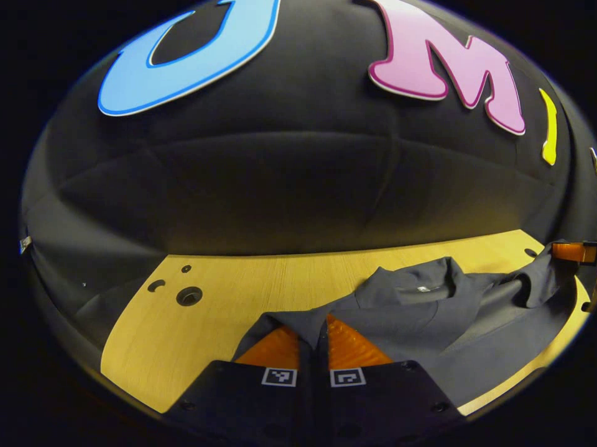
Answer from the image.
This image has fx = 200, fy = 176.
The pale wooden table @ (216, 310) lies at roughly 0.276 metres from the camera.
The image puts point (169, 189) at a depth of 0.259 metres.
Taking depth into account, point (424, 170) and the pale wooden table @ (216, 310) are 0.406 metres apart.
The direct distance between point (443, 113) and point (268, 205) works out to 0.300 metres.
